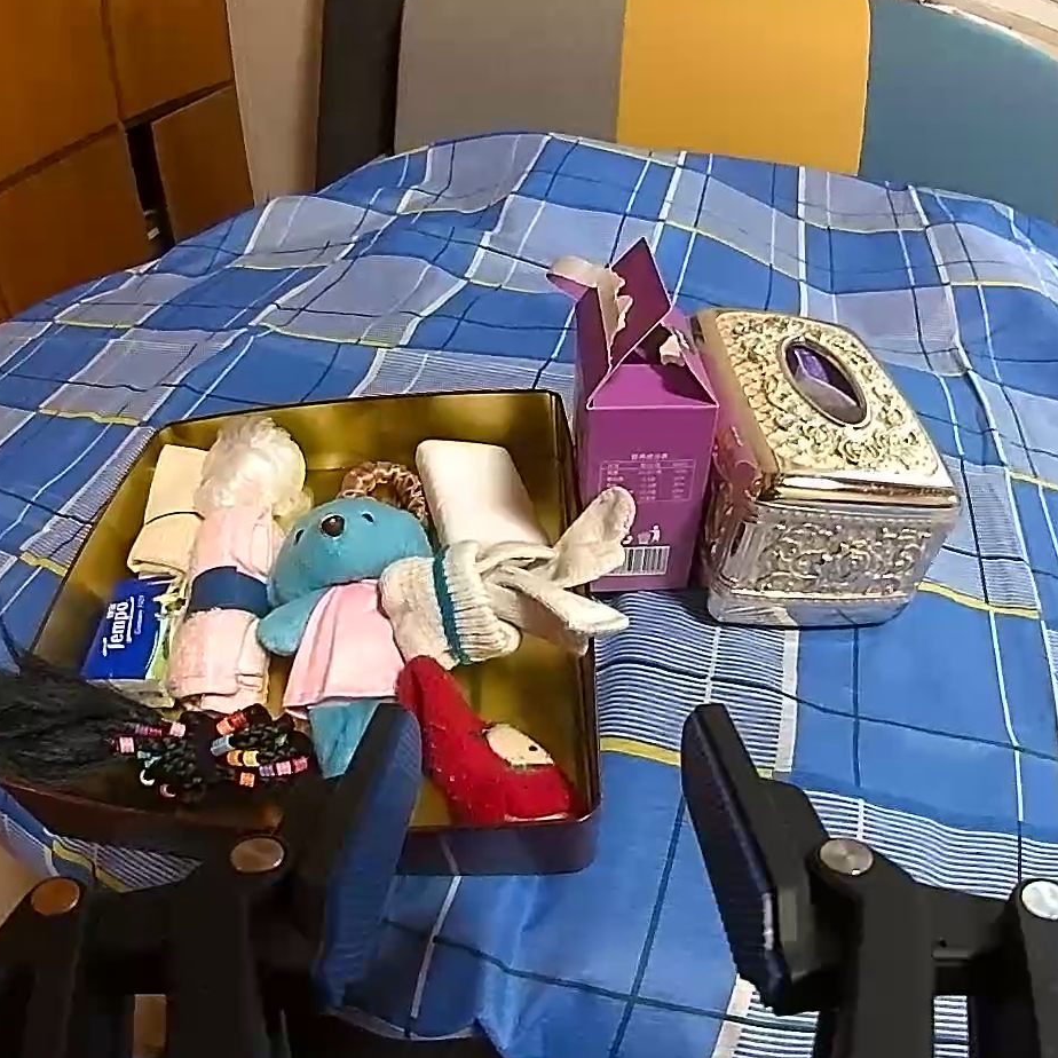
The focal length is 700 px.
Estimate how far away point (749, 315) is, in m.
0.398
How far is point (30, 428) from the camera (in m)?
0.528
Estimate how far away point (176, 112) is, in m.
1.054
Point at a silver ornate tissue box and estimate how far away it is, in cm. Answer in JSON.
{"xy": [835, 504], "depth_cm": 29.8}
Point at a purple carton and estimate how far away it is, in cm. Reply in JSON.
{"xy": [644, 386], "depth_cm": 30.9}
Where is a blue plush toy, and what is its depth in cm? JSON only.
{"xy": [325, 623], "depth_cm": 30.9}
